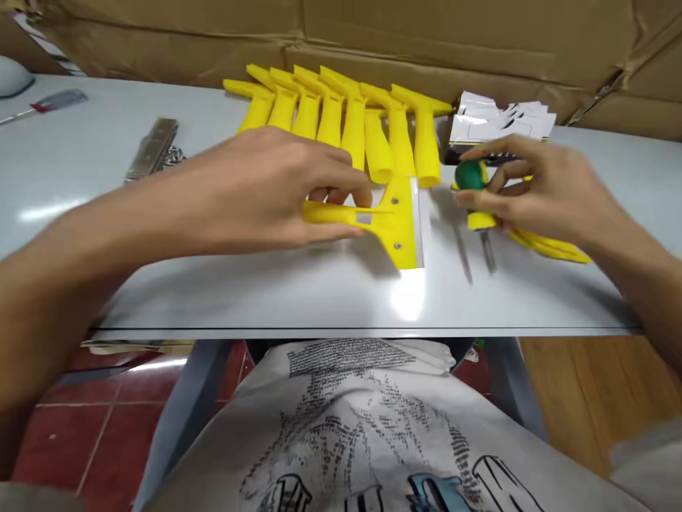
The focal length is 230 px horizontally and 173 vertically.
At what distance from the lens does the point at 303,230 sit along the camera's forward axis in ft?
0.454

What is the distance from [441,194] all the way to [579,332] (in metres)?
0.243

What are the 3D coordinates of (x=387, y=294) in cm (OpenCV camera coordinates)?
(4.6, 5.0, 21.6)

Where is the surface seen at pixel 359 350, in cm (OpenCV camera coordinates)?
(3.2, 20.7, 37.6)

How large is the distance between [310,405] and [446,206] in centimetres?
37.1

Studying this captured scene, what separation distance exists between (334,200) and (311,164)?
6.9cm

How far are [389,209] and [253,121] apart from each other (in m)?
0.226

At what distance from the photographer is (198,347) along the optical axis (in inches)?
14.63

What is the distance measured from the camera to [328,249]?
0.228 meters

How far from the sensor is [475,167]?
8.08 inches

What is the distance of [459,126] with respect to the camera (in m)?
0.245

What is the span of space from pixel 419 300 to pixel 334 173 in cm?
17.0

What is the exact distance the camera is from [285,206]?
0.119 meters

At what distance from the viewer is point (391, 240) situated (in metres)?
0.180

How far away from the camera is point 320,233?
0.486 feet

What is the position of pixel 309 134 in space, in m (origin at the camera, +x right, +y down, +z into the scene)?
(-0.035, -0.182, 0.261)

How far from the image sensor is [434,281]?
8.65 inches
